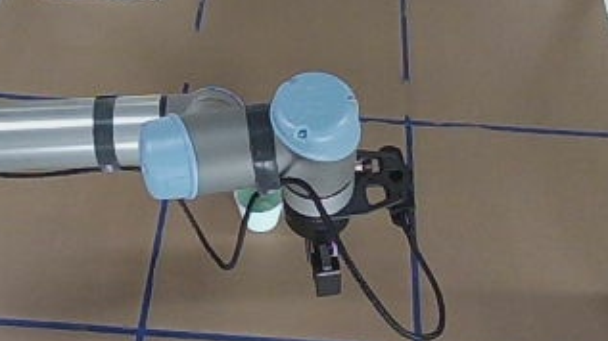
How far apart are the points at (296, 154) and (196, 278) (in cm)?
52.2
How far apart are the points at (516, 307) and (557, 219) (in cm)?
17.2
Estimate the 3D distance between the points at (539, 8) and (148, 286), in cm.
92.4
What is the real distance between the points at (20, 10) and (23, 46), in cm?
9.6
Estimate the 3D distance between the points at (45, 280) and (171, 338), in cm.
21.6
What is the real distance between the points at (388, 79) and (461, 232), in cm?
32.5
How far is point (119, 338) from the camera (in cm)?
101.9
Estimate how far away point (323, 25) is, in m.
1.371
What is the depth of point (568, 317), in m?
1.037
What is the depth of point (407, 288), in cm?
105.7
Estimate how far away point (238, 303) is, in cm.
105.0
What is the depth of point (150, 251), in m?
1.094
